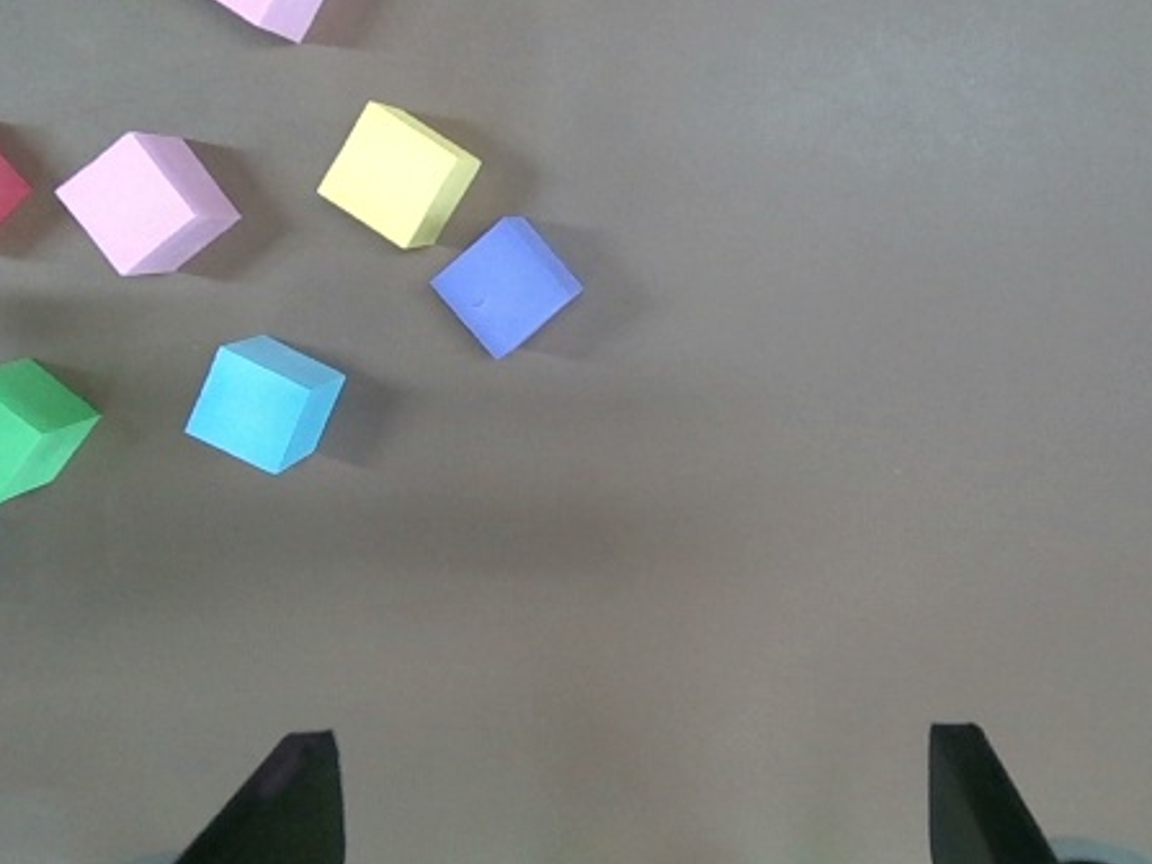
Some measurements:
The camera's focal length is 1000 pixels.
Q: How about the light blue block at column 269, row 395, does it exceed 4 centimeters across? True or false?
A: true
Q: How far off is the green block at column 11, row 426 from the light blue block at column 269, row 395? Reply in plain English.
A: In the real scene, the light blue block at column 269, row 395 and the green block at column 11, row 426 are separated by 16.1 centimeters, point to point.
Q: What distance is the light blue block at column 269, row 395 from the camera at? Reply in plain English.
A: The distance from the camera to the light blue block at column 269, row 395 is 59.9 centimeters.
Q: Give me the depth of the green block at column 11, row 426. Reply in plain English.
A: The camera is separated from the green block at column 11, row 426 by 60.3 centimeters.
